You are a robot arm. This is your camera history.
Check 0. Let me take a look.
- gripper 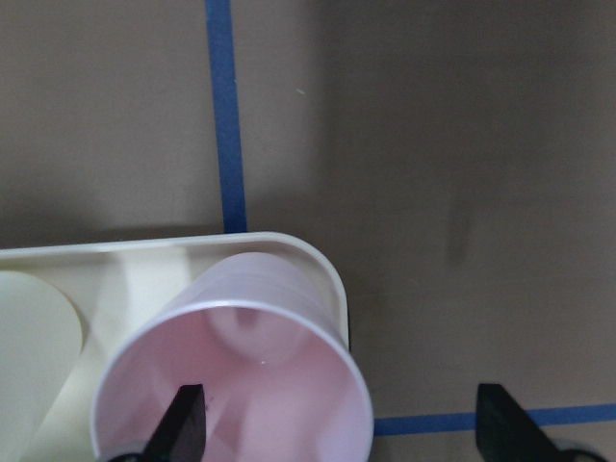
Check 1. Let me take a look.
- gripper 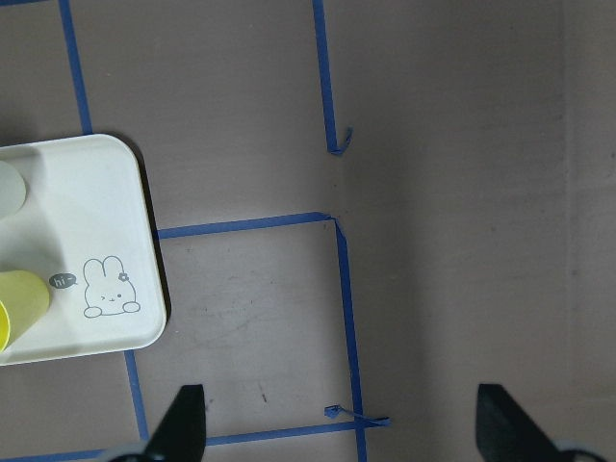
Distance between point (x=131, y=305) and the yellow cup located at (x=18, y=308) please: That's roughly 10 centimeters.
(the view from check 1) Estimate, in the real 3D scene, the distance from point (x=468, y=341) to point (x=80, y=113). Approximately 47 centimeters.
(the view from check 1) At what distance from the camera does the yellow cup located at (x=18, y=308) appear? It's 40 centimeters away.
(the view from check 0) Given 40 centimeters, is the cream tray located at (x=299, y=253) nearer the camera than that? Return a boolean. True
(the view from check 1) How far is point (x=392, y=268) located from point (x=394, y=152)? Close to 12 centimeters.
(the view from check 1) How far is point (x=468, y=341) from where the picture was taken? Close to 49 centimeters.
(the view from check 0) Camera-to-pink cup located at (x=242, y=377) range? About 19 centimeters from the camera.
